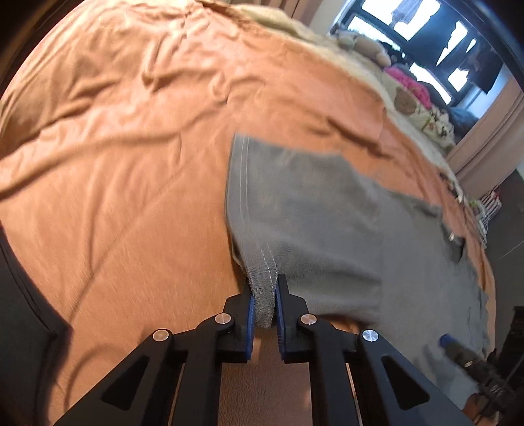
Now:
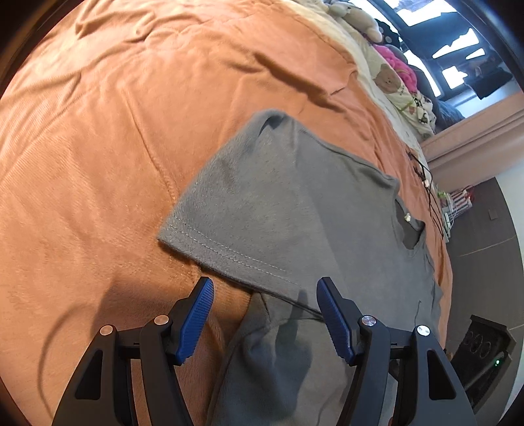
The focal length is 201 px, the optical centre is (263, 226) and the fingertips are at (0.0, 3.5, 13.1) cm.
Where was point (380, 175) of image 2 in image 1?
[428, 208]
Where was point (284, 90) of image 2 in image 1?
[352, 149]
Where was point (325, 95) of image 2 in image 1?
[379, 147]
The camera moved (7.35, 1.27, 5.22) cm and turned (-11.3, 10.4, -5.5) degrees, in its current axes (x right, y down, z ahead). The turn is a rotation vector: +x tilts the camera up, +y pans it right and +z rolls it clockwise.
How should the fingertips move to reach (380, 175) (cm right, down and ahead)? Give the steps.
In image 1: (428, 208)
Lens distortion: too large to triangulate
Depth by eye: about 25.9 cm
Right of the camera: about 17.5 cm
Down from the camera: about -7.6 cm
From the fingertips = (right, down, depth) - fingertips = (17.5, -7.6, 25.9) - (0.0, 3.5, 13.1) = (17.5, -11.1, 12.8) cm
If I closed now, would that point be between the fingertips? no
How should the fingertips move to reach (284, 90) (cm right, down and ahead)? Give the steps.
In image 1: (352, 149)
Lens distortion: too large to triangulate
Depth by eye: about 21.0 cm
Right of the camera: about 2.6 cm
Down from the camera: about -17.1 cm
From the fingertips = (right, down, depth) - fingertips = (2.6, -17.1, 21.0) - (0.0, 3.5, 13.1) = (2.6, -20.6, 7.9) cm
If I closed now, would that point be between the fingertips? no
